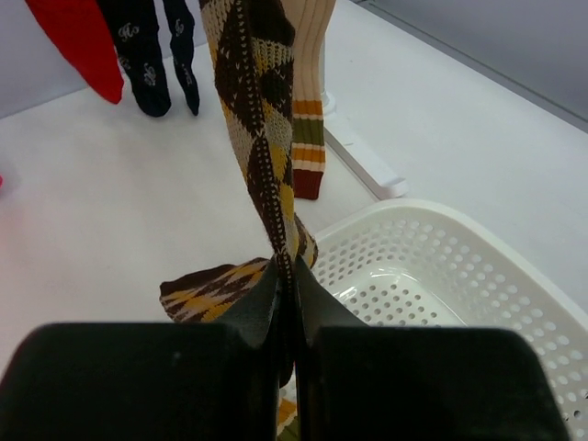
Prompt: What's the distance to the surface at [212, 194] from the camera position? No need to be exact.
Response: roughly 432mm

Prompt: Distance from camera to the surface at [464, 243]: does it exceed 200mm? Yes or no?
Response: yes

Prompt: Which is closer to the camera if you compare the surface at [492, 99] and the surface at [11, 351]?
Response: the surface at [11, 351]

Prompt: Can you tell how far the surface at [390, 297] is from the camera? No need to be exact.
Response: roughly 345mm

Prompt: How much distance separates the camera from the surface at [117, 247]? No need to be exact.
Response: roughly 391mm

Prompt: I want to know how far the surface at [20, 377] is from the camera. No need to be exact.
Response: roughly 32mm

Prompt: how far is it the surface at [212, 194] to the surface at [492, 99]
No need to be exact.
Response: roughly 426mm

